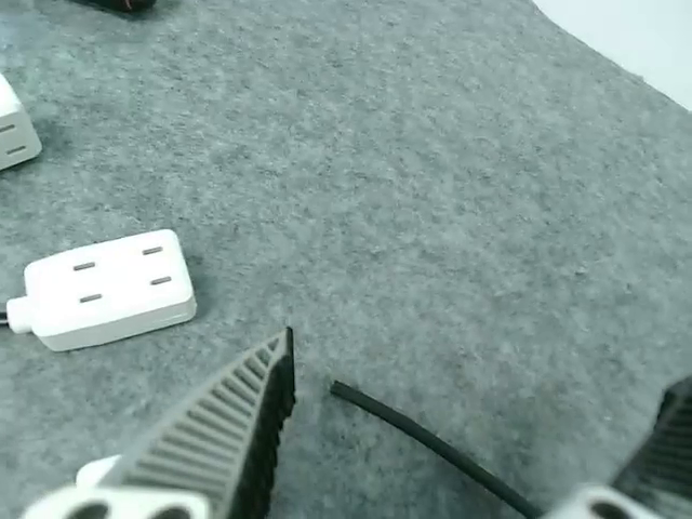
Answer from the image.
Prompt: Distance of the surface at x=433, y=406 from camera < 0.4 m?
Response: yes

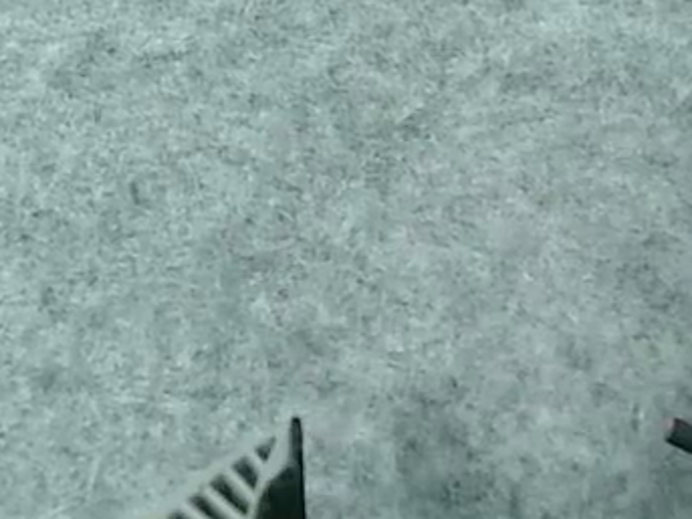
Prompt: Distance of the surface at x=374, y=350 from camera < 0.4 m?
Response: yes

